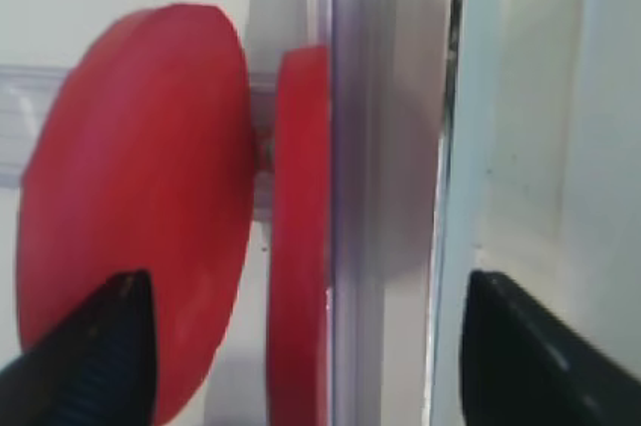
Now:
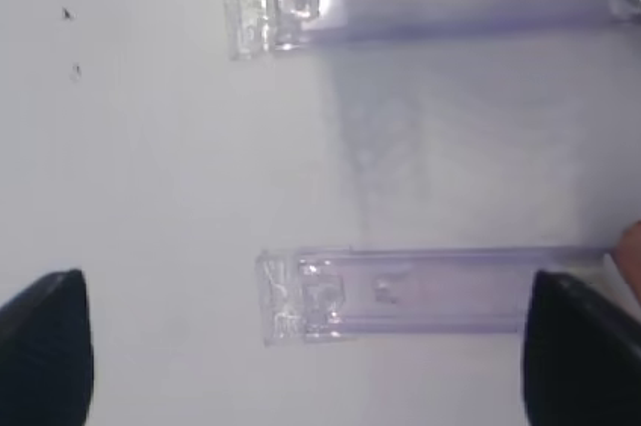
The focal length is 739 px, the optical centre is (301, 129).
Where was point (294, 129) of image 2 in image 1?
out of view
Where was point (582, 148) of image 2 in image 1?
hidden
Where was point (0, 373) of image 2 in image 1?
on the gripper
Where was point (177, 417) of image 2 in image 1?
out of view
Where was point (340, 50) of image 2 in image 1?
out of view
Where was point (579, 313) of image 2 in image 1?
on the gripper
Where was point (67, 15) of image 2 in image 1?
out of view
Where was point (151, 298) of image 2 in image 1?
out of view
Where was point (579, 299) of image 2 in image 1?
on the gripper
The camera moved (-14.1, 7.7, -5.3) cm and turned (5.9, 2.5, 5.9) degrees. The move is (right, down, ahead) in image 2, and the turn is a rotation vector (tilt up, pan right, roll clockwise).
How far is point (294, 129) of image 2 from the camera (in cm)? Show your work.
Same point in image 1: out of view, so can't triangulate
Estimated depth ≈ 27.2 cm
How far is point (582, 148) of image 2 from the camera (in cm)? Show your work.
Same point in image 1: hidden, so can't triangulate
Estimated depth ≈ 25.8 cm
